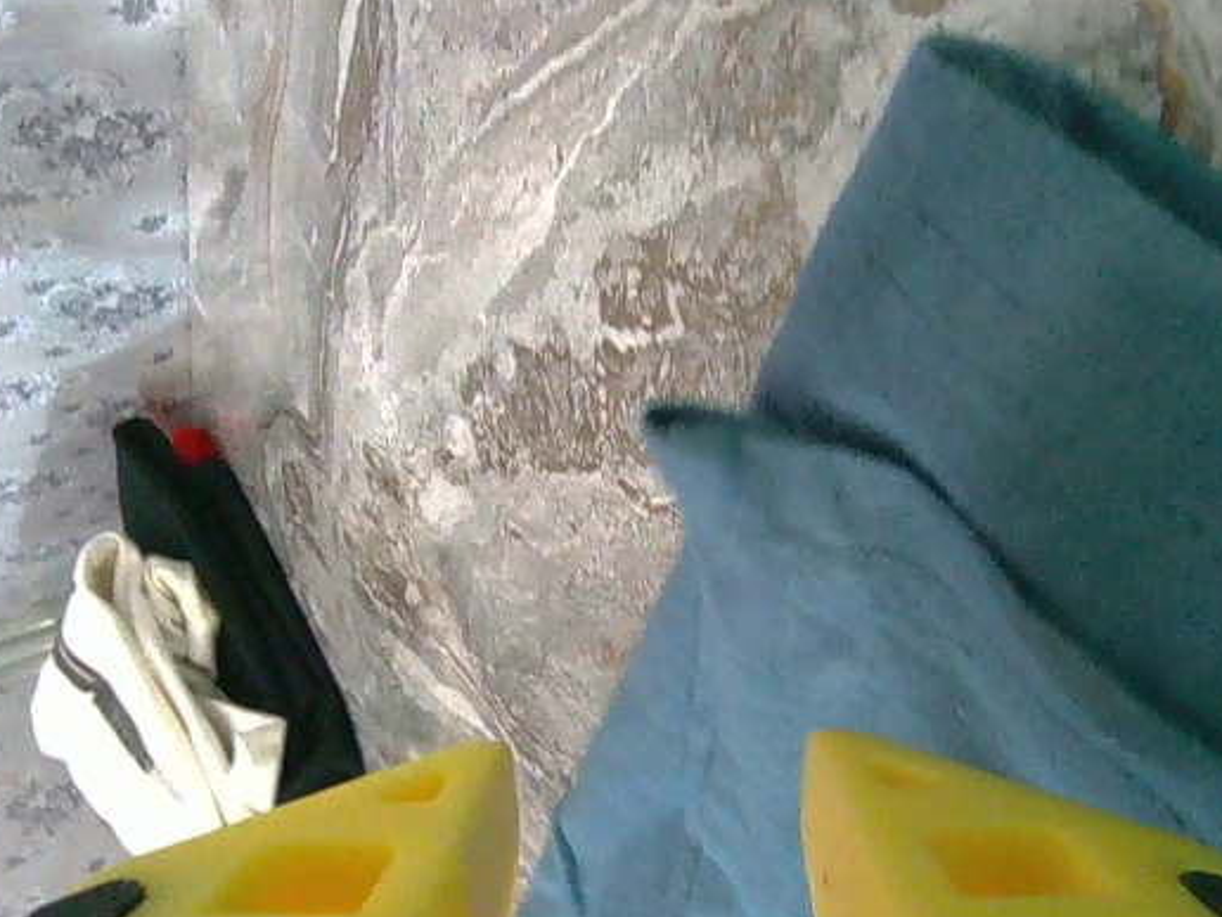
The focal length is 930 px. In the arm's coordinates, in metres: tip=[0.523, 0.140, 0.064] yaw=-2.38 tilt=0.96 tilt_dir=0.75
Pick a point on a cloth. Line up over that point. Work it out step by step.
Cloth: at (1043, 517)
Spot straight below the gripper: (907, 642)
Gap right in the image ≈ 0.015 m
Gap up in the image ≈ 0.024 m
Image right, in the arm's axes = (cos(yaw), sin(yaw)) = (cos(-2.38), sin(-2.38)) = (-0.724, -0.690)
Image up, in the arm's axes = (-sin(yaw), cos(yaw)) = (0.690, -0.724)
Move = gap right × image right + gap up × image up = 0.015 × (-0.724, -0.690) + 0.024 × (0.690, -0.724) = (0.006, -0.028) m
Target = tip + move = (0.523, 0.140) + (0.006, -0.028) = (0.529, 0.112) m
Length of the move = √(0.006² + (-0.028)²) = 0.029 m
Lined up before the move (within 0.02 m)? 0.029 ≥ 0.02, so no
